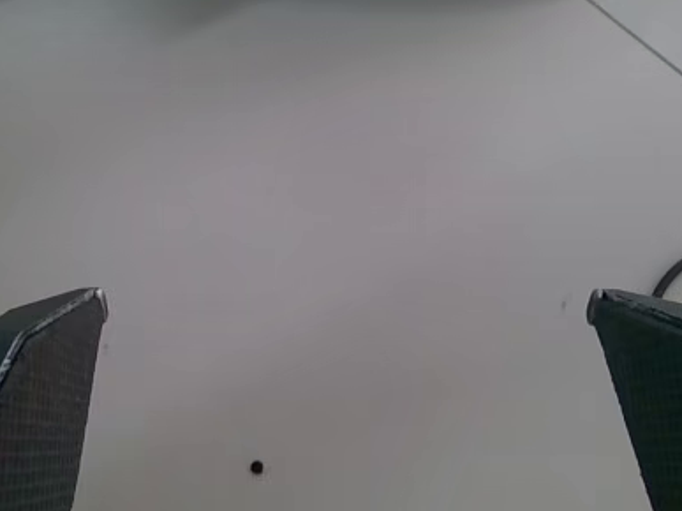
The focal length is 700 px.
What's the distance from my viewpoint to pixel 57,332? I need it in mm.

78 millimetres

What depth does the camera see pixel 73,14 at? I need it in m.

0.386 metres

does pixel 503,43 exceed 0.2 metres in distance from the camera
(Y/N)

Y

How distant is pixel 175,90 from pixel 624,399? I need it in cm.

29.8 centimetres

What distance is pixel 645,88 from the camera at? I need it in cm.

35.2 centimetres

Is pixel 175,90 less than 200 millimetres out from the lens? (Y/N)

N

